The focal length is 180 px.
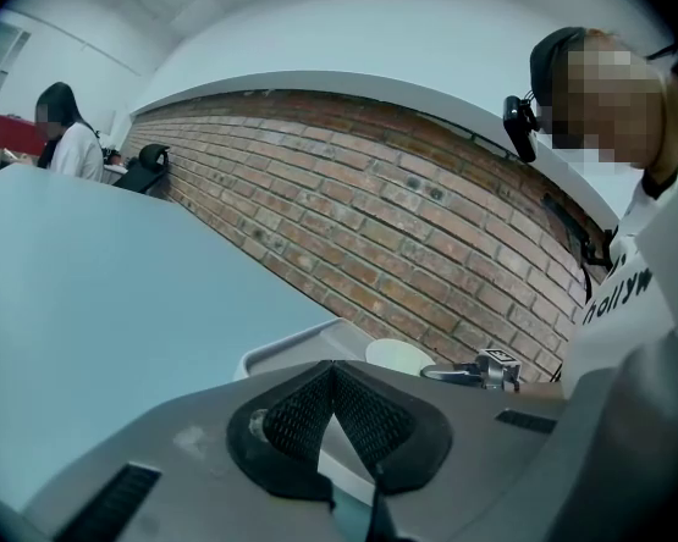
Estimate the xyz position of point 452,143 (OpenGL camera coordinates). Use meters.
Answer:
(0.355, 0.392, -0.456)

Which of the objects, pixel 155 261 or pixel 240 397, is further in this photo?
pixel 155 261

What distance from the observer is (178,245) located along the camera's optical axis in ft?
1.222

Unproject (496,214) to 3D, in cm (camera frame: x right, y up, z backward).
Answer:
(45.0, 16.1, -42.8)

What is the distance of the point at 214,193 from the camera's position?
68.8cm

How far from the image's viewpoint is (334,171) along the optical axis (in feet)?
1.809

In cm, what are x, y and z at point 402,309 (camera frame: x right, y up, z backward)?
(17.6, -10.6, -49.3)

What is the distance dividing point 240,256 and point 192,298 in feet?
1.118

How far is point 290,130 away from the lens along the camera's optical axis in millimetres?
600

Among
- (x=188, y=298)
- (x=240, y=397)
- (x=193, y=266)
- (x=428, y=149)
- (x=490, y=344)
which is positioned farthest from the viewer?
(x=428, y=149)

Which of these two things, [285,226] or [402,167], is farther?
[285,226]

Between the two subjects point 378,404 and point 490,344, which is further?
point 490,344

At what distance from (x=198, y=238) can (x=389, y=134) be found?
0.699 metres

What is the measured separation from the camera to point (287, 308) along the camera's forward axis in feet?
1.351

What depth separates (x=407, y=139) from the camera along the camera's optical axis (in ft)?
1.616

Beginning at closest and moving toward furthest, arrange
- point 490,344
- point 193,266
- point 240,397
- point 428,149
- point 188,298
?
point 240,397
point 188,298
point 193,266
point 490,344
point 428,149

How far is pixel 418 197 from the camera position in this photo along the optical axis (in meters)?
0.487

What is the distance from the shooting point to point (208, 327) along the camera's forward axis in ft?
0.698

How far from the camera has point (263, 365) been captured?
0.649 ft

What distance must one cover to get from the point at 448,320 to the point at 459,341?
71 mm

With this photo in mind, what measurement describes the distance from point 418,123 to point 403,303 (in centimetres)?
57.0

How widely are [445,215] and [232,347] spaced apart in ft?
1.863

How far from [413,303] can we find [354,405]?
44.6 centimetres
